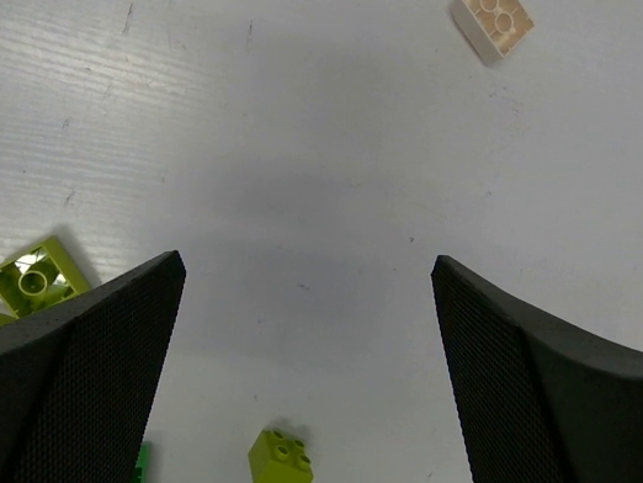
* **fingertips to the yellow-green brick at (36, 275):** 17.3 centimetres.
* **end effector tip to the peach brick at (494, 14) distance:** 21.9 centimetres.
